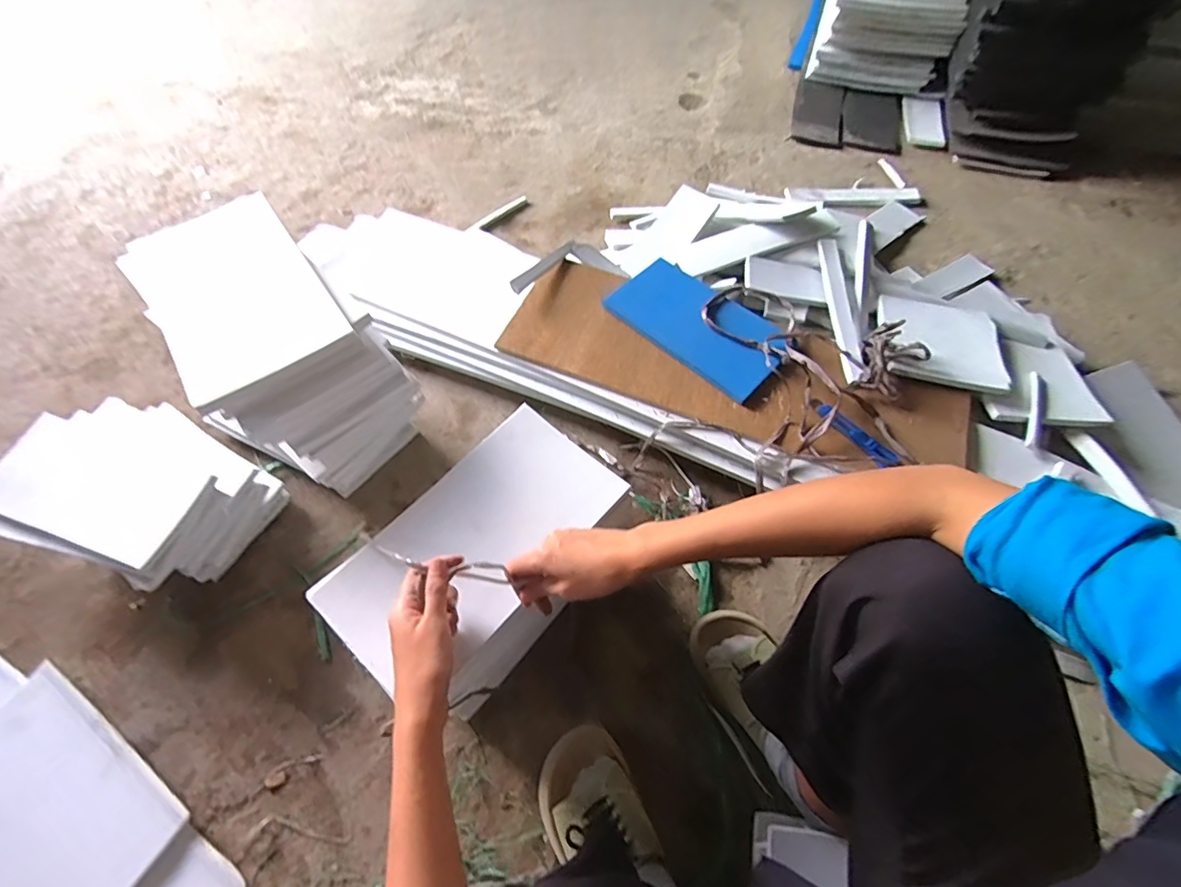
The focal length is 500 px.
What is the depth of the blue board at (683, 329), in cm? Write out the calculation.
Edge pixels: (632, 277), (770, 375)
Physical span ≈ 27.2 cm
Apparent span = √((770 − 632)² + (375 − 277)²) = 169 px
Depth = focal length × physical span / apparent span = 500 × 27.2 / 169 = 80.5 cm
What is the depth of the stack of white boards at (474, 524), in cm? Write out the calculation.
Edge pixels: (373, 678), (612, 470)
Physical span ≈ 35.8 cm
Apparent span = √((612 − 373)² + (678 − 470)²) = 317 px
Depth = focal length × physical span / apparent span = 500 × 35.8 / 317 = 56.5 cm
